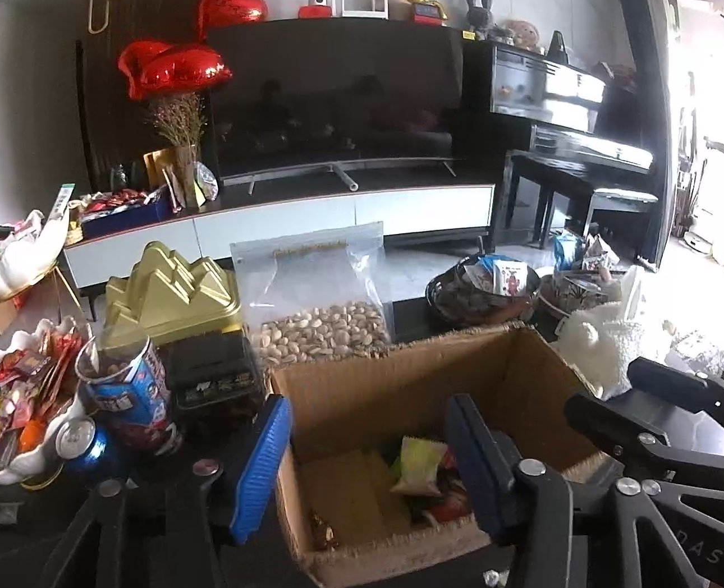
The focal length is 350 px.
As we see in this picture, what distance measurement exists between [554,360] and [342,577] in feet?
0.79

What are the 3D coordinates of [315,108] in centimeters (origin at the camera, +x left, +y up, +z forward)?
(21.0, 83.0, 136.9)

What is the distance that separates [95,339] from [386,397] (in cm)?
34.6

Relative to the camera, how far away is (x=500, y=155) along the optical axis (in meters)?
1.43

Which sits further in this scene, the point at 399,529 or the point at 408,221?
the point at 408,221

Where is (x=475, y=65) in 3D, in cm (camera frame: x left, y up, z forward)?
(-55.2, 114.1, 137.1)

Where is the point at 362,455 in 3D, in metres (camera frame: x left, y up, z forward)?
(0.000, -0.168, 0.330)

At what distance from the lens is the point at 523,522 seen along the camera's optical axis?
5.9cm

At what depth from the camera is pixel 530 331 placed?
283mm

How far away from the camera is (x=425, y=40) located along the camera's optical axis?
4.186 feet

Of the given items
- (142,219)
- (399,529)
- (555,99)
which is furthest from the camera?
(555,99)

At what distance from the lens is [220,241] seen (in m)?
1.27

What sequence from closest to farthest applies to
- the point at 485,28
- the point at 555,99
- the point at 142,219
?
1. the point at 142,219
2. the point at 485,28
3. the point at 555,99

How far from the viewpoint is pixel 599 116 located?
60.91 inches

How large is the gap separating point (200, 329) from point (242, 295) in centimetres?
7.3

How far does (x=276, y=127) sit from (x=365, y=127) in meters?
0.40

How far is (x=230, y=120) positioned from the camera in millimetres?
1289

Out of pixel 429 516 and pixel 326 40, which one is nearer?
pixel 429 516

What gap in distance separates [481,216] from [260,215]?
99.3cm

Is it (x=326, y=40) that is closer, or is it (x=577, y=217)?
(x=326, y=40)

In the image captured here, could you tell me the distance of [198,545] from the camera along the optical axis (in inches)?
1.94

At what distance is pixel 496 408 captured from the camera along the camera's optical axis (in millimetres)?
348

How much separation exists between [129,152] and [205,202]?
52.4 cm
